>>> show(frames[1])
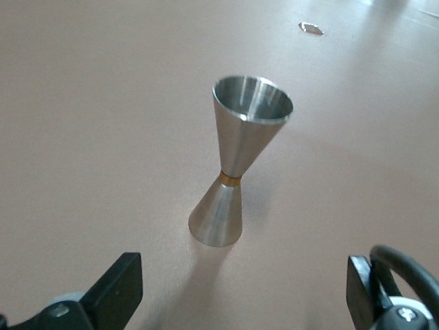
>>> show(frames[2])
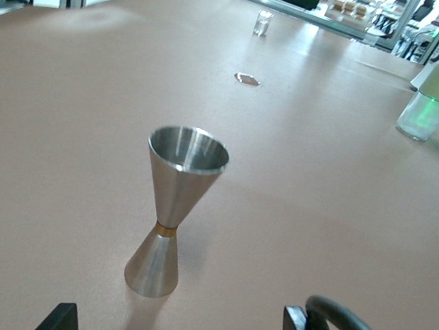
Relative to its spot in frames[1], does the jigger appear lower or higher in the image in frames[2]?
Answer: lower
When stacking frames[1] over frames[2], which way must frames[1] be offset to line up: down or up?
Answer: down
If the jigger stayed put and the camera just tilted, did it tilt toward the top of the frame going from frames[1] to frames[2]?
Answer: yes
